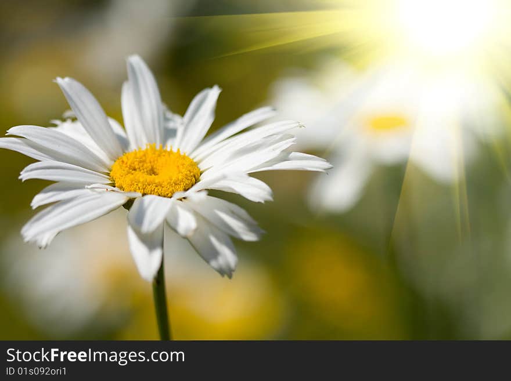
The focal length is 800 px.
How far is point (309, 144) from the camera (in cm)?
29.0
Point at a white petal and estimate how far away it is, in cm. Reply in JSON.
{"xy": [69, 215], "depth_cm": 16.2}
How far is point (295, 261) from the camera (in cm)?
31.2
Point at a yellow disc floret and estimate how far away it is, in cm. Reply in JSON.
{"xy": [155, 171], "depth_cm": 18.2}
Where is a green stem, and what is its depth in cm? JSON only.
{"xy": [161, 304], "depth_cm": 16.9}
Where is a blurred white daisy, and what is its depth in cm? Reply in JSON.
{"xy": [387, 123], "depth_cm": 29.3}
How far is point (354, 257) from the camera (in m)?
0.308
